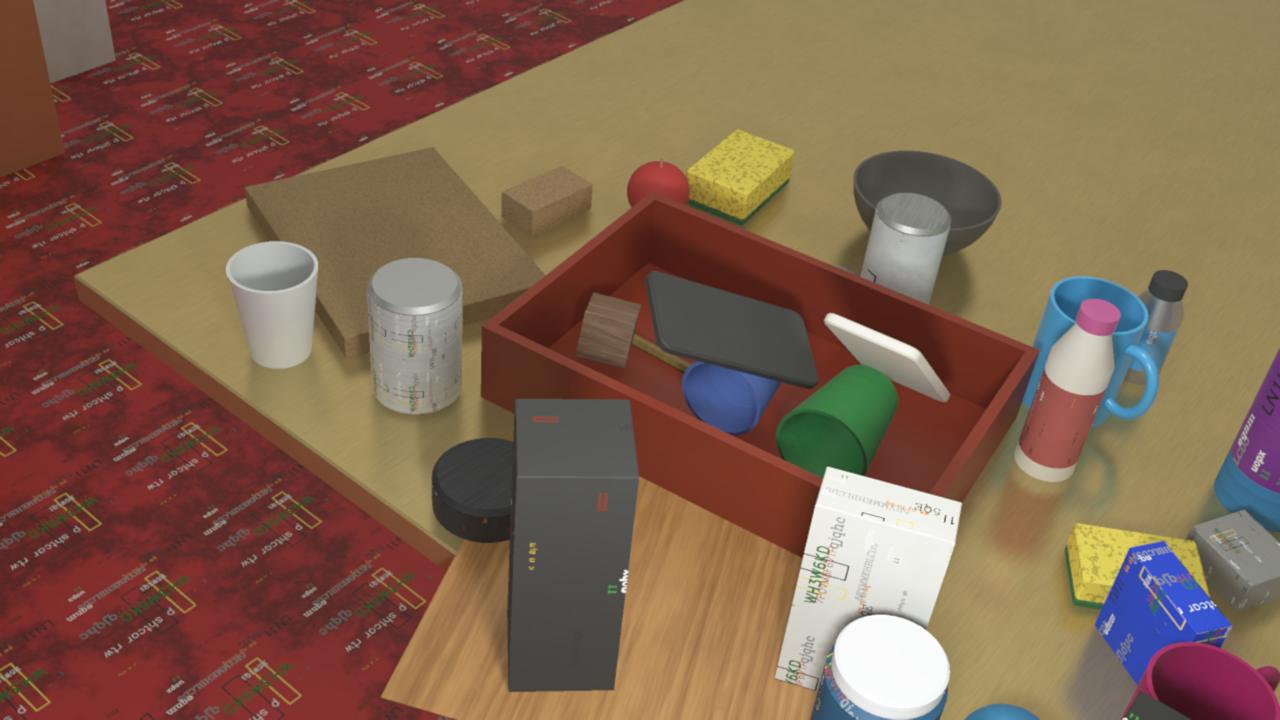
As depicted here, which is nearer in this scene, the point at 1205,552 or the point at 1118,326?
the point at 1205,552

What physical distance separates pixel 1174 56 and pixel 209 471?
152.4 centimetres

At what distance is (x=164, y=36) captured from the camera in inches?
126.41

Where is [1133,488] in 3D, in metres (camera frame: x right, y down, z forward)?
(0.405, 0.106, 1.113)

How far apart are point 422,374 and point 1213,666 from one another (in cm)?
61.1

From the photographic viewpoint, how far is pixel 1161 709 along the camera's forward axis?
79.6cm

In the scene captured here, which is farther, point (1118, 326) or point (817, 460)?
point (1118, 326)

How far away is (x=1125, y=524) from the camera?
1079mm

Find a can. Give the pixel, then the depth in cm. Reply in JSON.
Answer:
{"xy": [415, 335], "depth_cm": 105.1}

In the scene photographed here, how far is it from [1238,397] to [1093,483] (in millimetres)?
208

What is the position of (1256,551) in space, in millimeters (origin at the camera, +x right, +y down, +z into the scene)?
(465, 144, 1022)

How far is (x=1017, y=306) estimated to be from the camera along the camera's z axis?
51.20 inches

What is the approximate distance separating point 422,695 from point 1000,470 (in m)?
0.510

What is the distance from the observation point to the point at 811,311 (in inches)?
48.04

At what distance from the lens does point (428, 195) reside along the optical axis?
4.333 ft

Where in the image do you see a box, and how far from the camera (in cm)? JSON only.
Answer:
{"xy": [864, 565], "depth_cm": 84.1}

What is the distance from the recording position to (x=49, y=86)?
2.679 metres

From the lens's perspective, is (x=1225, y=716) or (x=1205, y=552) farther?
(x=1205, y=552)

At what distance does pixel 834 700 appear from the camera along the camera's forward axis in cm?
80.6
